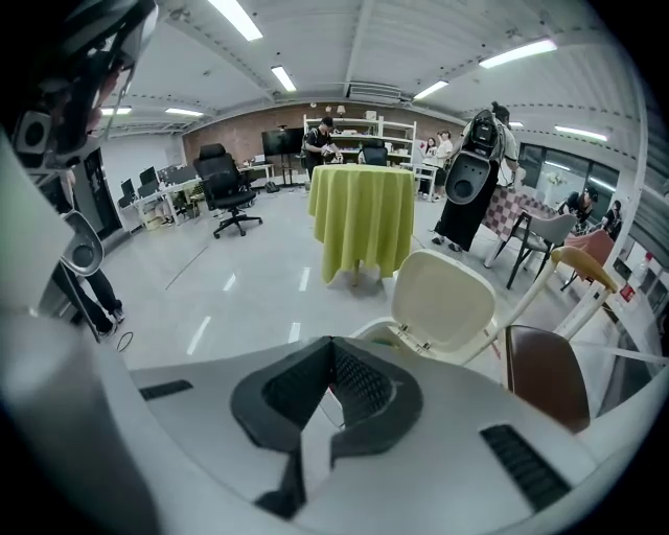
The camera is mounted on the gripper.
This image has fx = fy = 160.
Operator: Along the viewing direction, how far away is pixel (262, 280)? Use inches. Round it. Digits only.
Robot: 43
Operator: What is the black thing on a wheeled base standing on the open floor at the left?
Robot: It is a black office chair on casters.
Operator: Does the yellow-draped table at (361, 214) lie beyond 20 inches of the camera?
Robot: Yep.
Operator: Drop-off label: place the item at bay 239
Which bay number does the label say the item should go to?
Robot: The label says the item should go to bay 239.
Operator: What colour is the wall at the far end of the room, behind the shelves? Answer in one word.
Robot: Brown
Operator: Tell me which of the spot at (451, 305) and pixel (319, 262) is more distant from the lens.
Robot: pixel (319, 262)
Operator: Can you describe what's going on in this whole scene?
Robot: This is a wide fisheye view of a bright indoor room with a glossy pale floor, long ceiling lights, desks, shelves and assorted chairs. A round table draped in a yellow-green cloth stands in the middle, and several people are standing or sitting around the room. Part of the gripper fills the bottom of the picture.
